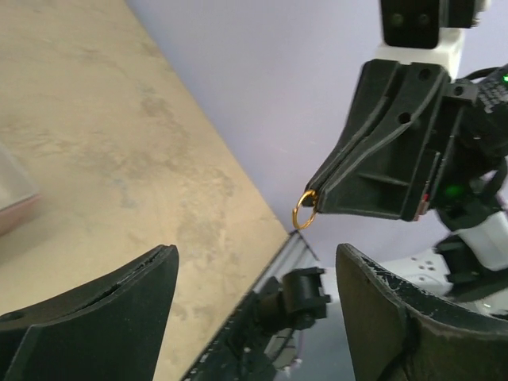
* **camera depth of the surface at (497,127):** 25.8 centimeters
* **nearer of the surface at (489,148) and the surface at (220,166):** the surface at (489,148)
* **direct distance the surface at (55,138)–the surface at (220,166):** 34.8 centimeters
